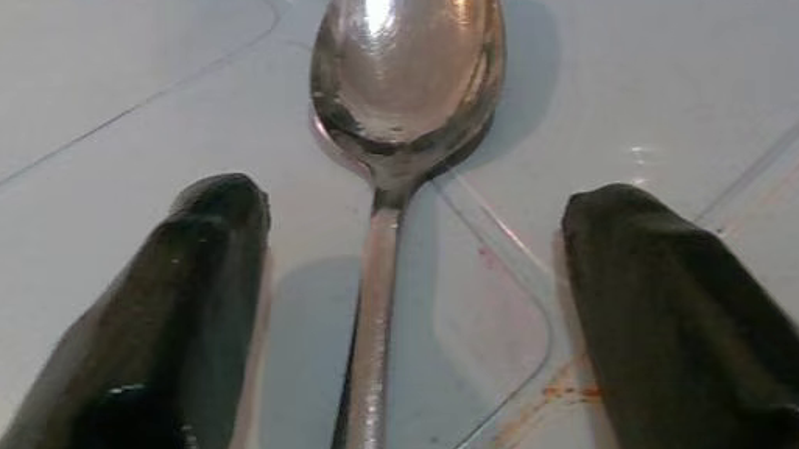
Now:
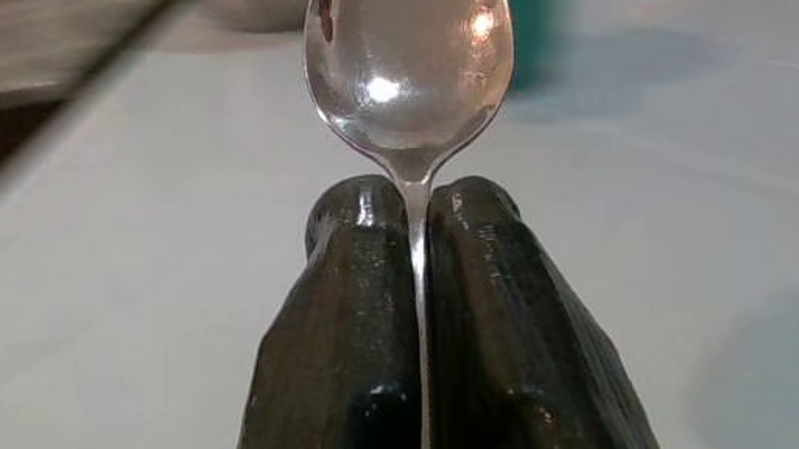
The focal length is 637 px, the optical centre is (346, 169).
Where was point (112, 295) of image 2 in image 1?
out of view
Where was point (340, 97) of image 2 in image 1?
moved
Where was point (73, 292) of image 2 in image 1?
out of view
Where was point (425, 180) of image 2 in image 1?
moved
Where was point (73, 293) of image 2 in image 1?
out of view
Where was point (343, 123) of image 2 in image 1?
moved
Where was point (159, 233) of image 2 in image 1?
out of view
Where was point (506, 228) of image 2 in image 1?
on the gripper
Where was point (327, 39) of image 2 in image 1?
moved
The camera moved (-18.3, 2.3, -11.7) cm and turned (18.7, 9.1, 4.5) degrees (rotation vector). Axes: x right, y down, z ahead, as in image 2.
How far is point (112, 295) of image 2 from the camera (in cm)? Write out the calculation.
Match in image 1: out of view, so can't triangulate
Estimated depth ~ 25.6 cm
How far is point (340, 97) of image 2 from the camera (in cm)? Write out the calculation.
Match in image 1: it moved, so can't triangulate
Estimated depth ~ 12.1 cm
